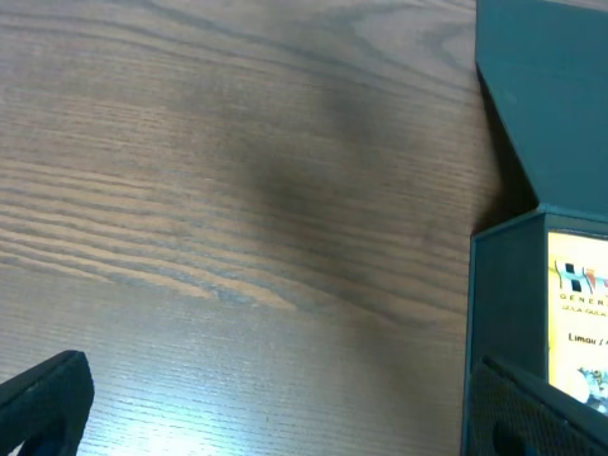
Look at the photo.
Pixel column 28, row 308 has a depth from the camera of 11.0 inches.
Pixel column 430, row 167 has a depth from the camera of 13.6 inches.
The photo places pixel column 360, row 42 at a depth of 14.5 inches.
A string stretched from pixel column 422, row 165 to pixel column 544, row 24 would measure 7.6 inches.
